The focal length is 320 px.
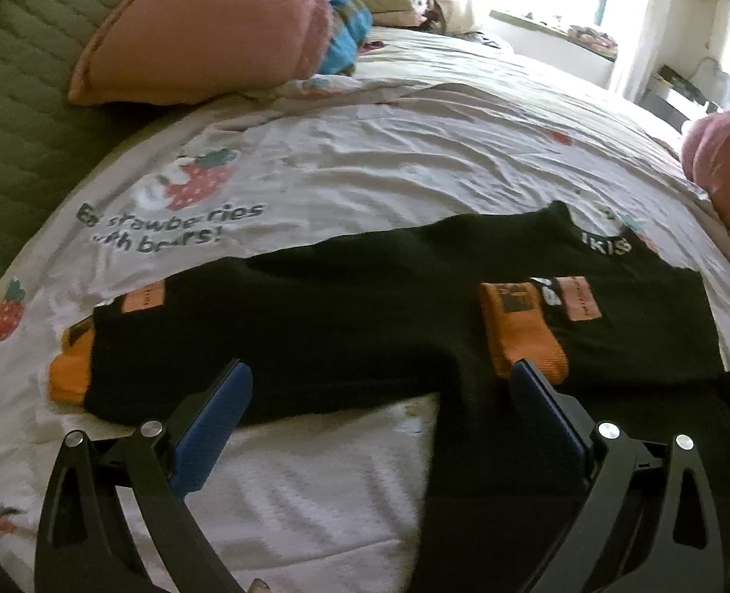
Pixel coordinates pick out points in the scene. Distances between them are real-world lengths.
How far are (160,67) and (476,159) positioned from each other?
494 millimetres

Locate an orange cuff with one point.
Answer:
(68, 371)

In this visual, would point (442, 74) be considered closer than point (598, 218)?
No

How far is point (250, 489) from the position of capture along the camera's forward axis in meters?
0.15

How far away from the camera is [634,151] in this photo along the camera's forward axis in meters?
0.50

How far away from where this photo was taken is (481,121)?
43.6 centimetres

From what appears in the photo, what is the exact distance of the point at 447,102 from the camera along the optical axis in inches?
17.47

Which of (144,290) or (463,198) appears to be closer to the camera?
(144,290)

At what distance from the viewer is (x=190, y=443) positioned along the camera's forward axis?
2.68 inches

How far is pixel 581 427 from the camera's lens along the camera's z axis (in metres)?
0.07

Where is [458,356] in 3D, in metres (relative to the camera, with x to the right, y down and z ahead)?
(0.059, 0.039, 0.194)

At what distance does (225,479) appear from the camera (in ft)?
0.48

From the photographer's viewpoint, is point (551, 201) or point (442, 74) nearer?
point (551, 201)

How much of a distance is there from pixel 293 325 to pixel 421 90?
0.47 m

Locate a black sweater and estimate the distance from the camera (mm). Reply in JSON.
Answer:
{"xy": [359, 304], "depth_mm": 224}

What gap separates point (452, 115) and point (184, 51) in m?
0.44

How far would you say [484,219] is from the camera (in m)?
0.28

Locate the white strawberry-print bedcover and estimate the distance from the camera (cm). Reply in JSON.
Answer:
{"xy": [379, 165], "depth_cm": 34.0}

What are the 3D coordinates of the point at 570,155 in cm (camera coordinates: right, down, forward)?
(34.8, -23.5, 41.6)

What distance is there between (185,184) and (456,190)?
31.7 cm
